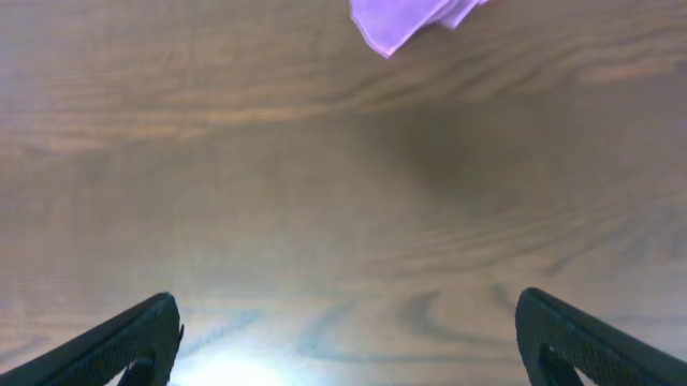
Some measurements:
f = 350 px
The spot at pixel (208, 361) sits 0.301 metres from the camera.
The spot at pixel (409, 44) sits 0.364 metres from the camera.
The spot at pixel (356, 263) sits 0.315 metres from the camera.
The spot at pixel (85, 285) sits 0.321 metres from the camera.
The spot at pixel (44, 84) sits 0.373 metres from the camera.
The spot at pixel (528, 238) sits 0.312 metres from the camera.
